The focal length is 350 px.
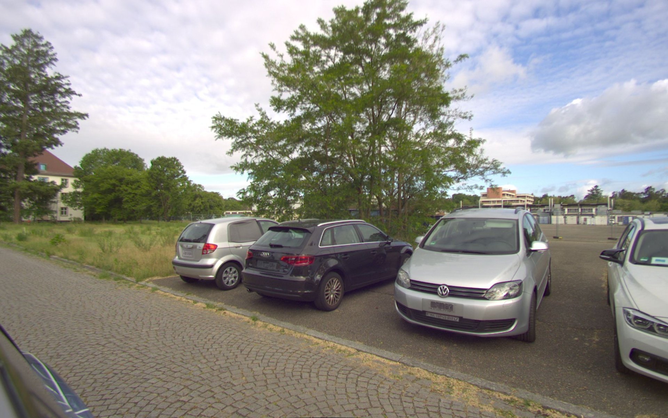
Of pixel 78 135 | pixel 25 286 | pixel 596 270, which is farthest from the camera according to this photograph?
pixel 78 135

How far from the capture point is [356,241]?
633 cm

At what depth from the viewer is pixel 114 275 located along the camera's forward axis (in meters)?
9.29

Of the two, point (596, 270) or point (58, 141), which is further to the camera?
point (58, 141)

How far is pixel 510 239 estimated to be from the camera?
5671 millimetres

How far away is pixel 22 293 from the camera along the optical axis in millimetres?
6938

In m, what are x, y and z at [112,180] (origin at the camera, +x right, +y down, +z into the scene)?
(-41.04, -5.05, 65.80)

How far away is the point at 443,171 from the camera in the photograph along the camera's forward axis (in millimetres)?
13674

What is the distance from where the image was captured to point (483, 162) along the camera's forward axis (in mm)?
15328

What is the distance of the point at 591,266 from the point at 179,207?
2444 inches

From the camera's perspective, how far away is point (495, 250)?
4506 millimetres

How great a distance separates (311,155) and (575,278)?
29.7 feet

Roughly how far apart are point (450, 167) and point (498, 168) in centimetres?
192

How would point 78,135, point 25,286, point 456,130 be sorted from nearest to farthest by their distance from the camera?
point 25,286, point 456,130, point 78,135

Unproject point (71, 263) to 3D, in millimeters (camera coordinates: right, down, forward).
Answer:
(-8940, 1865, 12042)

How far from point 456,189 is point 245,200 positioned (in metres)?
8.76

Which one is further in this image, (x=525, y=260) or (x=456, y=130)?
(x=456, y=130)

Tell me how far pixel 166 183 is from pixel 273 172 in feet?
167

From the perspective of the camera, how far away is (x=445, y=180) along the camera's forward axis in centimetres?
1152

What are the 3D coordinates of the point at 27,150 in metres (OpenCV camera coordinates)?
(-44.29, -8.20, 50.99)

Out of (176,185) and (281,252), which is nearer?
(281,252)

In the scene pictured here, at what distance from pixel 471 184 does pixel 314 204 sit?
296 inches

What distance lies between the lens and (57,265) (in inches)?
471
